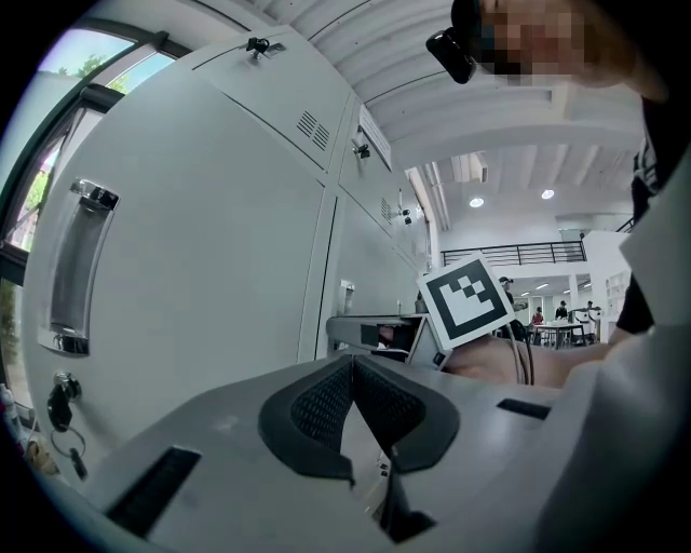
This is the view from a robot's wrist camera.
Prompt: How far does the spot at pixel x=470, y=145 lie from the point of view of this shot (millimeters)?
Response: about 1021 mm

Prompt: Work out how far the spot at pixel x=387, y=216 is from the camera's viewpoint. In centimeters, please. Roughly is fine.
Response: about 45 cm

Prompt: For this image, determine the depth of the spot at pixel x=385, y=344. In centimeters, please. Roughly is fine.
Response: about 16 cm

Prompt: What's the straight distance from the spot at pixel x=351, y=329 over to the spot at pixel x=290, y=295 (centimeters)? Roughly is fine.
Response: about 8 cm

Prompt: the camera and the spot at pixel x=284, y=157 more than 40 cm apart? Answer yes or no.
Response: no

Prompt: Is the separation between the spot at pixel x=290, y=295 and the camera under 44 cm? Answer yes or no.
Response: yes

